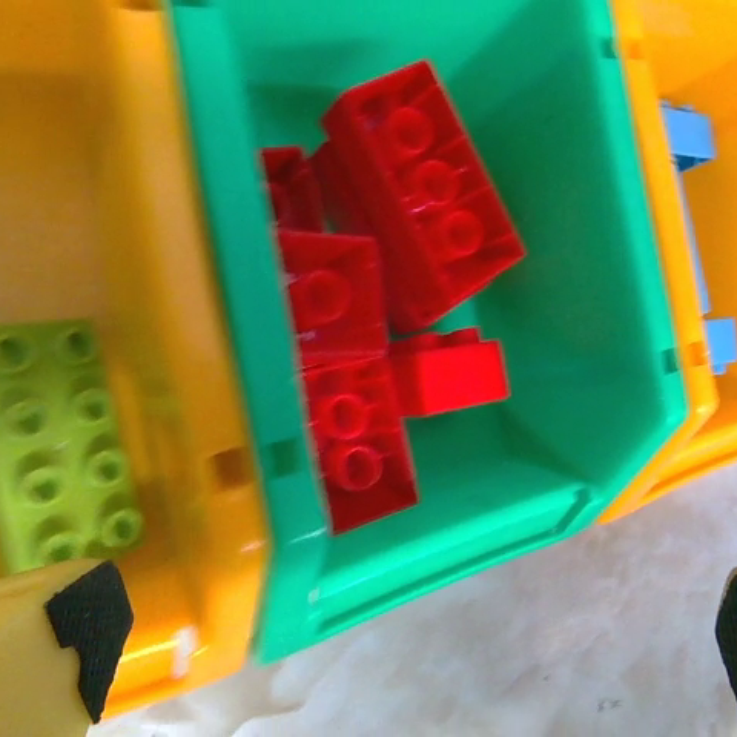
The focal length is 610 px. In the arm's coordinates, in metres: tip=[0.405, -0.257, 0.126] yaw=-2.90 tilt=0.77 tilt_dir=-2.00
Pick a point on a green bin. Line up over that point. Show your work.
Green bin: at (594, 231)
Spot straight below the gripper: (332, 558)
Gap right in the image ≈ 0.080 m
Gap up in the image ≈ 0.085 m
Image right, in the arm's axes = (cos(yaw), sin(yaw)) = (cos(-2.90), sin(-2.90)) = (-0.971, -0.239)
Image up, in the arm's axes = (-sin(yaw), cos(yaw)) = (0.239, -0.971)
Move = gap right · image right + gap up · image up = 0.080 · (-0.971, -0.239) + 0.085 · (0.239, -0.971) = (-0.057, -0.102) m
Goal = tip + move = (0.405, -0.257) + (-0.057, -0.102) = (0.348, -0.359) m
Distance to move = √((-0.057)² + (-0.102)²) = 0.117 m
Lined up already (within 0.02 m)? 0.117 ≥ 0.02, so no
